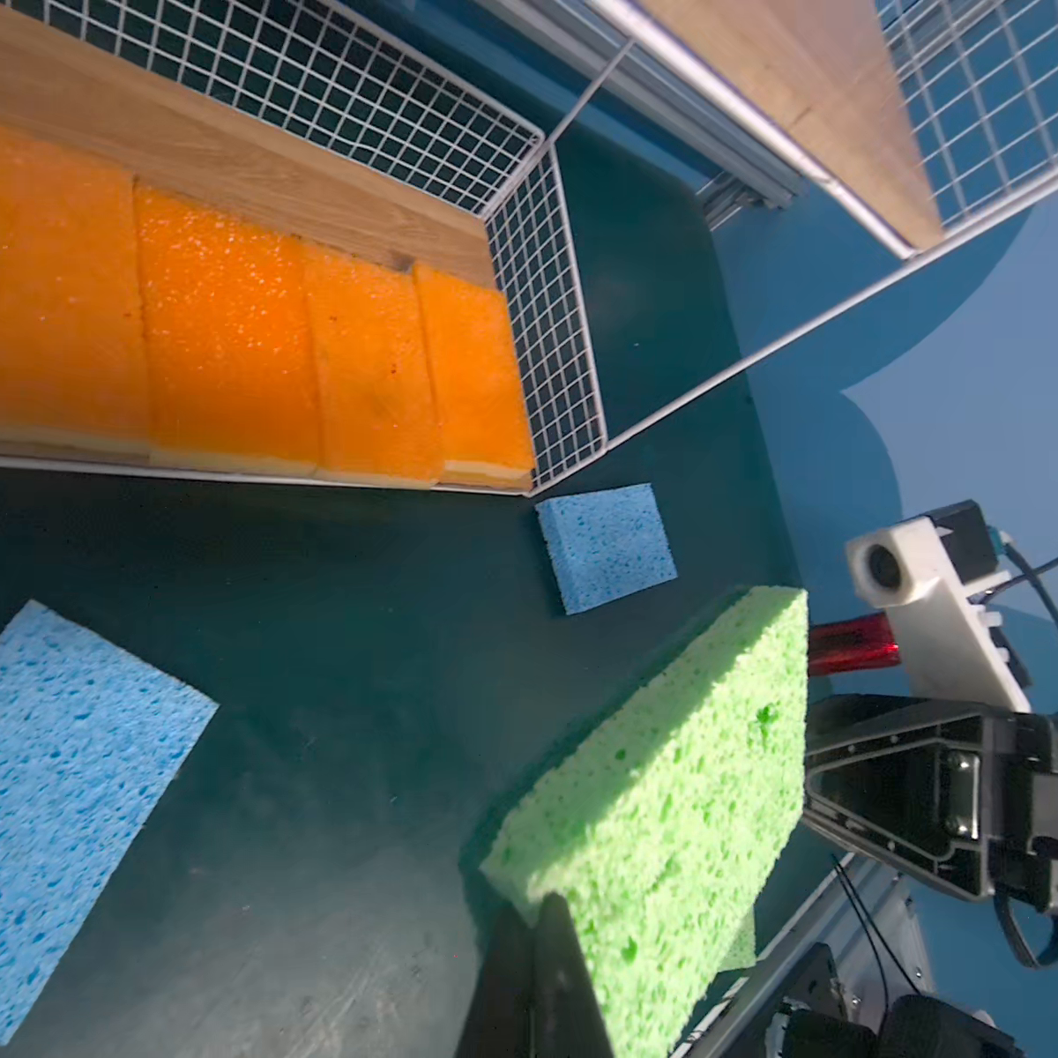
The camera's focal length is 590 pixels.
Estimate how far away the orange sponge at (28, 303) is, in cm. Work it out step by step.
Physical span ≈ 11.5 cm
Opposite edges: (26, 138), (31, 444)
Span in the image = √((31 - 26)² + (444 - 138)²) = 306 px
Distance = focal length · physical span / span in the image = 590 · 11.5 / 306 = 22.2 cm
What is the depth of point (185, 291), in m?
0.26
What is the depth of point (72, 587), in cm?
24.0
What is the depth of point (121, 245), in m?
0.24
